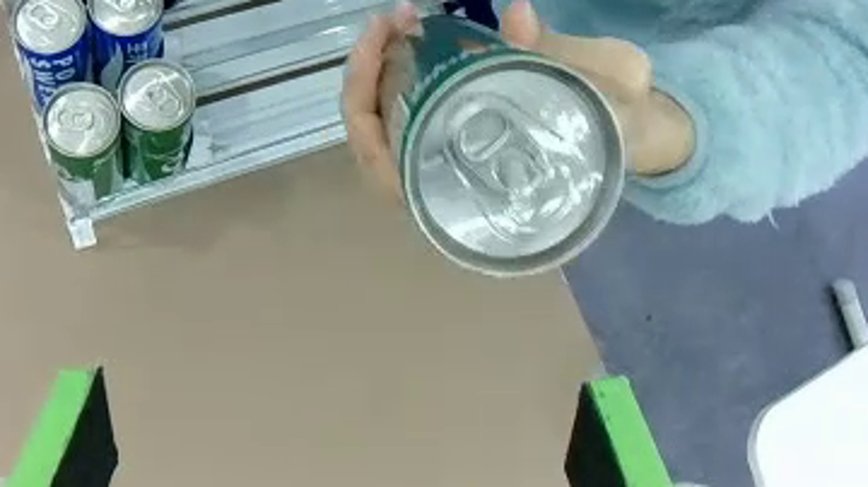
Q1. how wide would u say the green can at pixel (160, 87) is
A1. Around 4.5 cm, I'd say.

